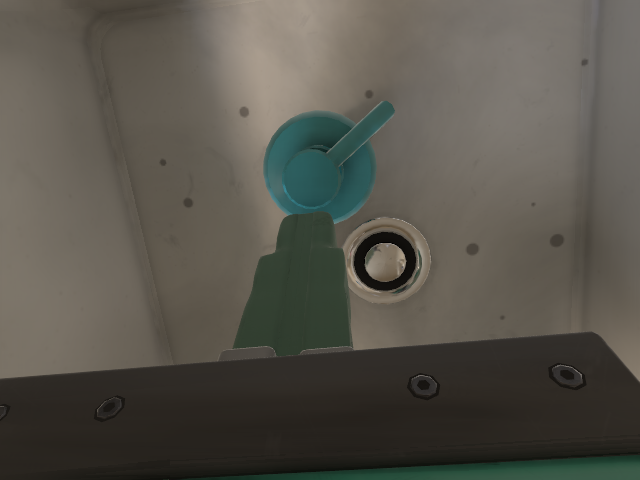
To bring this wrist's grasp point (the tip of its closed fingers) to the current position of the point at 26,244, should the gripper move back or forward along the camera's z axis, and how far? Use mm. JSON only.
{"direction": "forward", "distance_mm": 110}

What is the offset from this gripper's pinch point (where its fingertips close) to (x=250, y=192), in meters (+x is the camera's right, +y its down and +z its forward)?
(-0.064, -0.044, 0.215)

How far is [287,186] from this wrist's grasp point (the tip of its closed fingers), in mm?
26

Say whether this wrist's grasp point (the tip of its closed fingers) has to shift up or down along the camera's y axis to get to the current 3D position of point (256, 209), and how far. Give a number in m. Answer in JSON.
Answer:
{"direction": "up", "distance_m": 0.028}

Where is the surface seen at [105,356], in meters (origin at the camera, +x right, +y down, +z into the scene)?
(-0.187, 0.101, 0.329)

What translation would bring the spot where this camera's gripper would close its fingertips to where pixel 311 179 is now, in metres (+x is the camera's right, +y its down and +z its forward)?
(0.000, -0.024, 0.010)

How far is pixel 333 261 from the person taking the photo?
0.11m

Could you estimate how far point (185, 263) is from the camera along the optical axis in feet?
1.28

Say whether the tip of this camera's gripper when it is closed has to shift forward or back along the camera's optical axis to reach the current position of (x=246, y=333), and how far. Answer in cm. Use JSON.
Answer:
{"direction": "back", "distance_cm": 6.2}

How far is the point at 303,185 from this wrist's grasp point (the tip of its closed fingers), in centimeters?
2.4

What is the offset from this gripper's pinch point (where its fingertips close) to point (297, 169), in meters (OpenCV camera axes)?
(-0.006, -0.028, 0.010)

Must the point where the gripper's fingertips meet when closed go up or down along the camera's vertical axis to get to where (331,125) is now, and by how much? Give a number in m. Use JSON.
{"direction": "up", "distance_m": 0.062}

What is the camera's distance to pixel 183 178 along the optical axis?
0.37 metres

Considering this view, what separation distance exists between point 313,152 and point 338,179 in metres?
0.02

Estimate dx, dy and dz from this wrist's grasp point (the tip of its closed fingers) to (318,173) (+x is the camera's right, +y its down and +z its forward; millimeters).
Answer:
(3, -26, 10)

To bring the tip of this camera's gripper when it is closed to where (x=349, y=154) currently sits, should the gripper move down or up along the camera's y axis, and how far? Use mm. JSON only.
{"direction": "up", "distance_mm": 34}

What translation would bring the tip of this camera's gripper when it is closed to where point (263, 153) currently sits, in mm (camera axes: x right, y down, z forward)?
(-50, -80, 205)

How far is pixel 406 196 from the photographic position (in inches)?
14.17

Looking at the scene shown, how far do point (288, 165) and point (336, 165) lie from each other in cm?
2.1

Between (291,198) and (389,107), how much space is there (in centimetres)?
5.7
